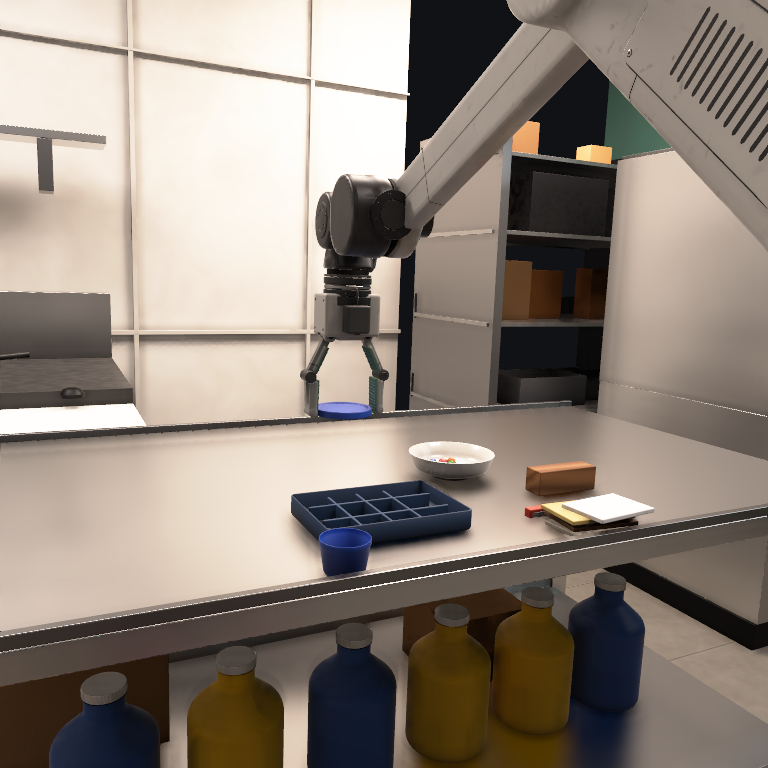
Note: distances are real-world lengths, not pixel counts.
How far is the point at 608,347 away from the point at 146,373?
2.362 metres

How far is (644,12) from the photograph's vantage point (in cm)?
37.0

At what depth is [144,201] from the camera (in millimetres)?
3585

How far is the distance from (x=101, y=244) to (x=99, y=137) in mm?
603

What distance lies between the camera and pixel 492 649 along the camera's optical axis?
1.755 m

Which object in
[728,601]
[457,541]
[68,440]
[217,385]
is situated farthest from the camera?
[217,385]

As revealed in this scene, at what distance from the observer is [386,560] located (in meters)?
1.022

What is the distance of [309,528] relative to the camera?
1111 millimetres

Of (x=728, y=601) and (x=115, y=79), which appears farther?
(x=115, y=79)

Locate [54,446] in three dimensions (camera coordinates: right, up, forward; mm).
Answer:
(-752, -143, 1587)

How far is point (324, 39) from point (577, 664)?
11.385ft

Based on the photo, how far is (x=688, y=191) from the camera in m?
2.743

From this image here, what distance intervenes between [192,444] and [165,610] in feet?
2.830

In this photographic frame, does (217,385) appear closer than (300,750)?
No

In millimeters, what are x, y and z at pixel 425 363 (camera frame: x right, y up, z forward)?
(234, 116, 3924)

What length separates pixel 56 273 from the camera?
3.462 m

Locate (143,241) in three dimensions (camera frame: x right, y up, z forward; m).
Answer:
(-1.249, 0.740, 3.614)

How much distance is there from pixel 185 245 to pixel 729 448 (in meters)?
2.776

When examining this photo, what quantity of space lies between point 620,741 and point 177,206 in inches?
124.69

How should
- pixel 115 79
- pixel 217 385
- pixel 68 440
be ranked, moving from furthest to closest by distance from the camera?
pixel 217 385 > pixel 115 79 > pixel 68 440

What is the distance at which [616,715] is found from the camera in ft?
5.416

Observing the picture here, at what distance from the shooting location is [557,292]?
3845 millimetres

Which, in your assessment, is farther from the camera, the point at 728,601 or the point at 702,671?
the point at 728,601
